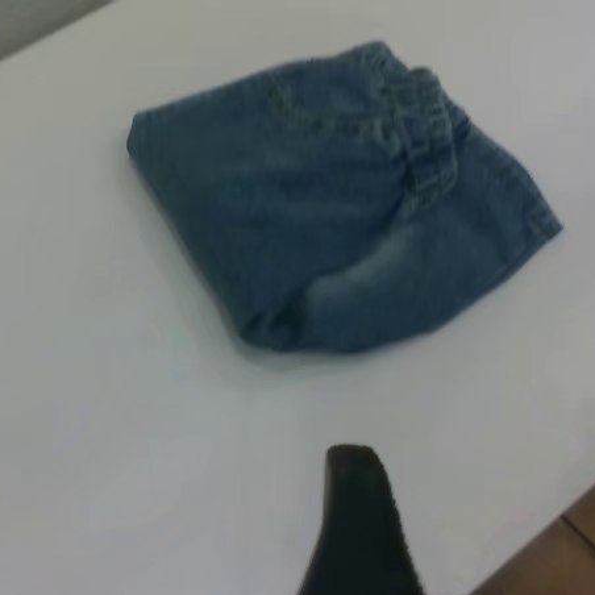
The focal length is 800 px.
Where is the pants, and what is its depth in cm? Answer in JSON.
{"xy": [327, 198], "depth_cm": 60.5}
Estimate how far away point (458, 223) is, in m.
0.605
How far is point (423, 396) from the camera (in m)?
0.569
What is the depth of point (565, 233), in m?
0.630
